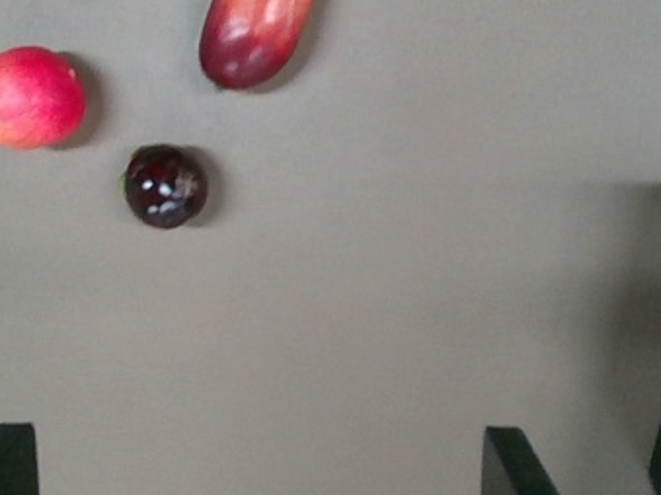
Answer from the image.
If the arm on the image's left takes whichever of the two is further left, which does it take, the red-and-yellow mango-like fruit at pixel (264,0) or the dark plum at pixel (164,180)?
Answer: the dark plum
To carry something from the dark plum over to the red-and-yellow mango-like fruit at pixel (264,0), which direction in the camera image does the arm travel, right or left?
Answer: right
